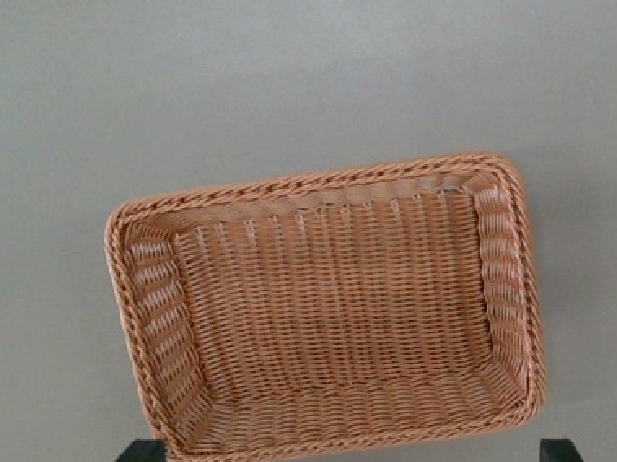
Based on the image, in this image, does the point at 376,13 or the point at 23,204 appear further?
the point at 23,204

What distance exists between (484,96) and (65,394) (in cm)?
47.9

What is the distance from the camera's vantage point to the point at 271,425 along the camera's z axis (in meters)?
0.58

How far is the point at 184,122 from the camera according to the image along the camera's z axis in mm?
572

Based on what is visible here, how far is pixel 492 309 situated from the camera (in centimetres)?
55.8

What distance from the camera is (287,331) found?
0.59 meters

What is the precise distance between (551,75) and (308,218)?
0.25 meters

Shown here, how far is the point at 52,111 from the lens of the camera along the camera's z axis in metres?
0.58

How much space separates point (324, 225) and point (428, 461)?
0.25 metres

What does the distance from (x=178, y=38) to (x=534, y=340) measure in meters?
0.40

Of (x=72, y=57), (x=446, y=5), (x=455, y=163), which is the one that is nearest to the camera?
(x=455, y=163)

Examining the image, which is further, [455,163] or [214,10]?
[214,10]

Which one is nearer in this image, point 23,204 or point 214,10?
point 214,10

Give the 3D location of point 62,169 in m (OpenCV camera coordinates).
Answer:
(-0.216, -0.055, 0.593)

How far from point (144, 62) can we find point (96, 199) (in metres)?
0.13

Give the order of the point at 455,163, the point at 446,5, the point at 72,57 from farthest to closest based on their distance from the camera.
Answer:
the point at 72,57, the point at 446,5, the point at 455,163

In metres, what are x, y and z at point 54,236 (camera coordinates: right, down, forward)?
(-0.227, 0.005, 0.606)

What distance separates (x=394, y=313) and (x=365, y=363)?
0.06m

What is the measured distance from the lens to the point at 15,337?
2.066ft

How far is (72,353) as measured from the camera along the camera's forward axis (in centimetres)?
62.6

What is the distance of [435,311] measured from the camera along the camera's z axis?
572 mm

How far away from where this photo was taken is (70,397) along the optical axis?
2.085ft

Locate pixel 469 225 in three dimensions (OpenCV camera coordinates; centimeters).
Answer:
(14.5, -0.5, 55.2)
